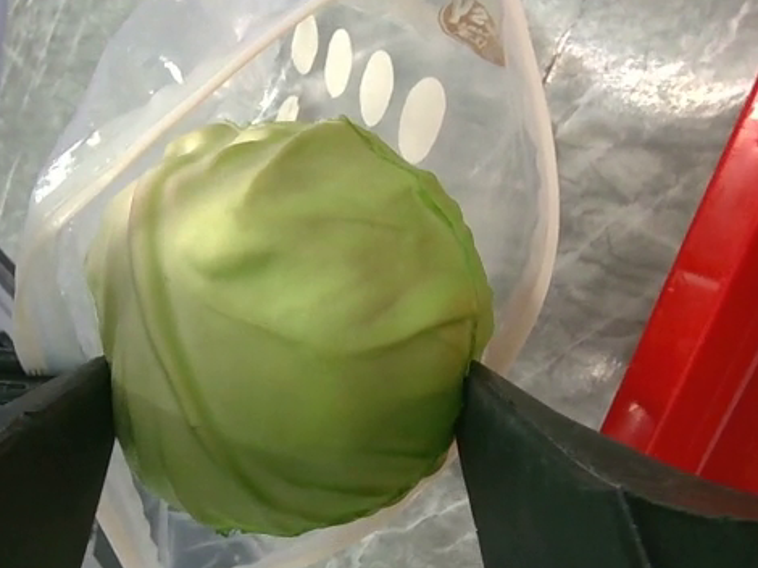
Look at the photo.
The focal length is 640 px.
Operator: Is the gap between the fingertips and the cabbage smaller than 0.02 meters?
(A) No
(B) Yes
Robot: A
Operator: The red tray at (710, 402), relative to the gripper: left side or right side?
(A) left
(B) right
Robot: B
Operator: How much more must the gripper move forward for its fingers to be level with the red tray, in m?
Robot: 0.014 meters
